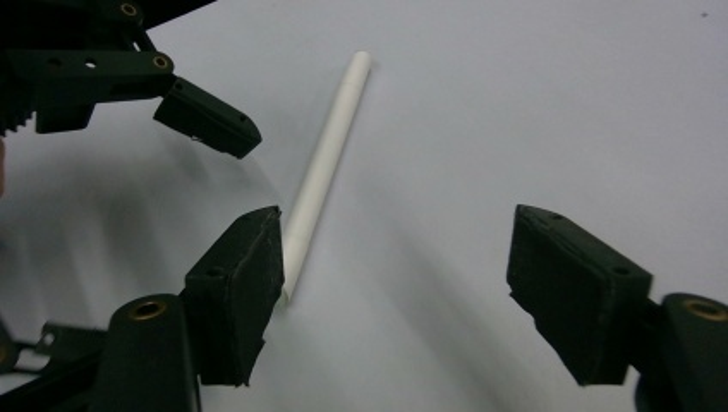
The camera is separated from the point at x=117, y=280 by 16.5 cm.
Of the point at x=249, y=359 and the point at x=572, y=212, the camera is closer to the point at x=249, y=359.
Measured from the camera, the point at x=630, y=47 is 20.6 cm away.
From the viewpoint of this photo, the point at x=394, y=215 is 16.7 cm away.
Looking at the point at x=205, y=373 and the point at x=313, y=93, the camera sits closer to the point at x=205, y=373.
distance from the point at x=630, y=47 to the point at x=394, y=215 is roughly 16.9 cm
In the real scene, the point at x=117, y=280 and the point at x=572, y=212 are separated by 20.1 cm, point to point.
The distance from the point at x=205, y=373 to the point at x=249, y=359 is 0.8 cm.
